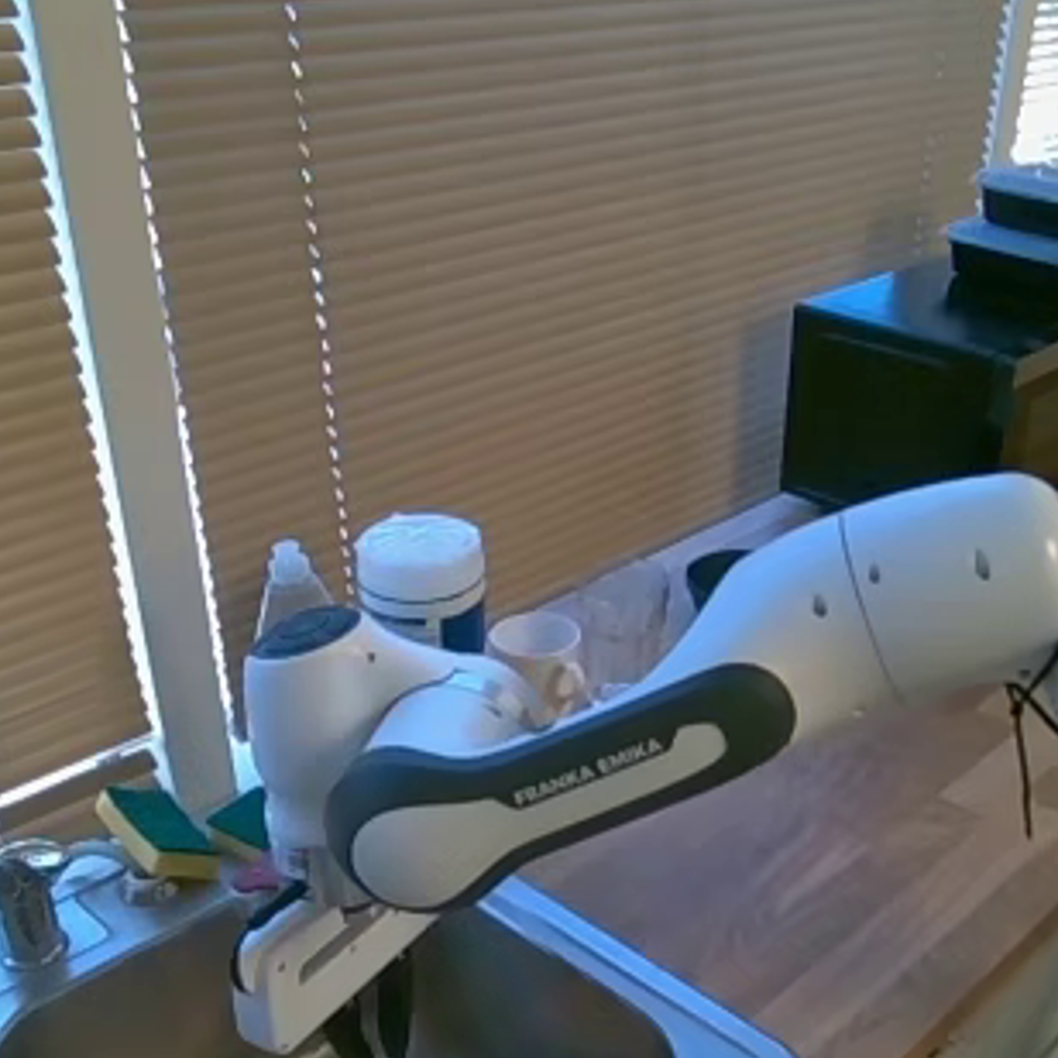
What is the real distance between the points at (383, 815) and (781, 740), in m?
0.211
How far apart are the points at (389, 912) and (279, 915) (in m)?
0.094
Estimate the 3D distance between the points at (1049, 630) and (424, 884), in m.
0.349
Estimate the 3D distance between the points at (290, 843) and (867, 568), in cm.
38.7
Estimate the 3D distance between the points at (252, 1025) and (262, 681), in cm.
22.1
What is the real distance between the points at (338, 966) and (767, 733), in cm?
34.6
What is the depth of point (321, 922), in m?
0.862
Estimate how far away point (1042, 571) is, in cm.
68.0
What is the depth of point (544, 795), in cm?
71.2
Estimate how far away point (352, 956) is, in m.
0.896
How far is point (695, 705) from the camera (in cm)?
69.3
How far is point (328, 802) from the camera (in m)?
0.827
